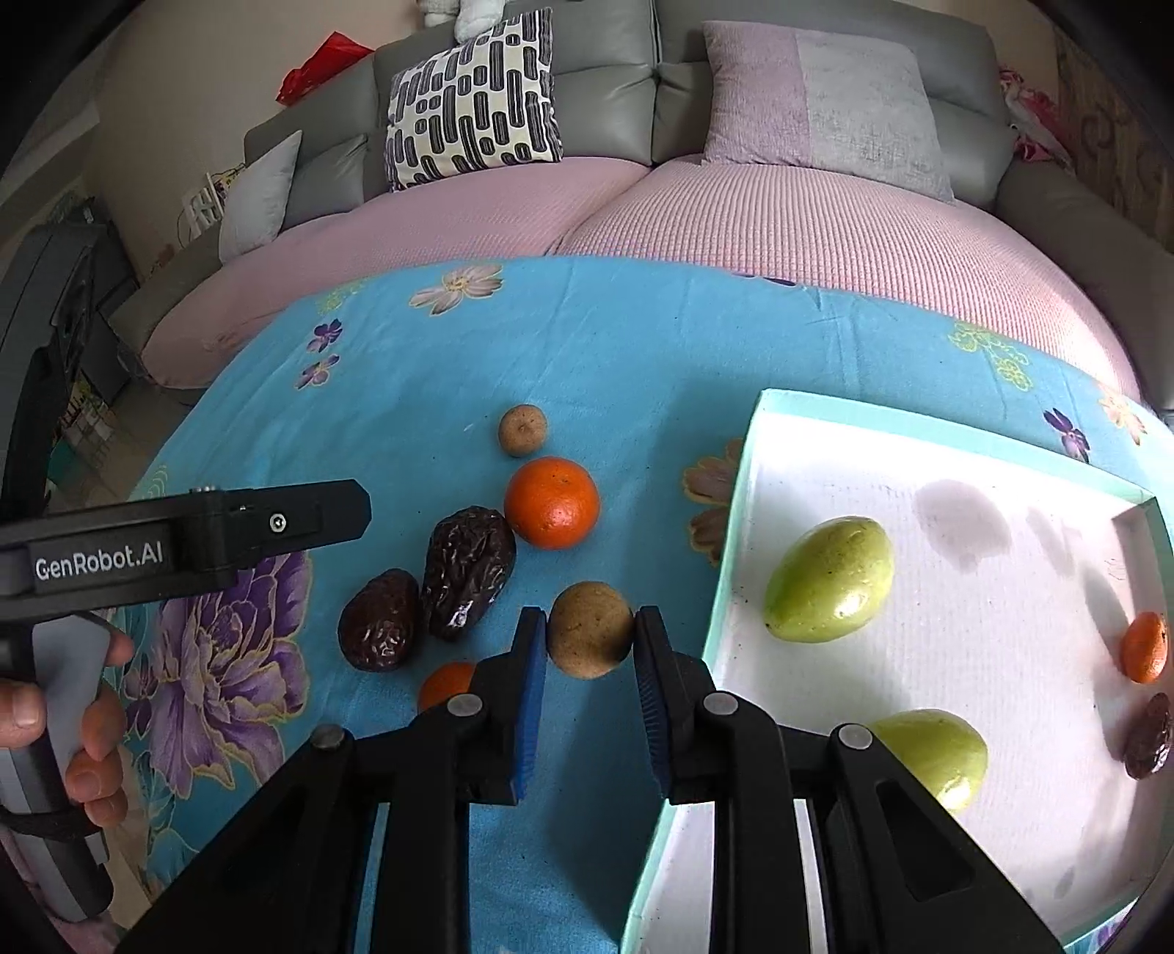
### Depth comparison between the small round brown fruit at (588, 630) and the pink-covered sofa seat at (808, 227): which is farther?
the pink-covered sofa seat

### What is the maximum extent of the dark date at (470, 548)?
2.1 inches

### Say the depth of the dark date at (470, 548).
6.5 inches

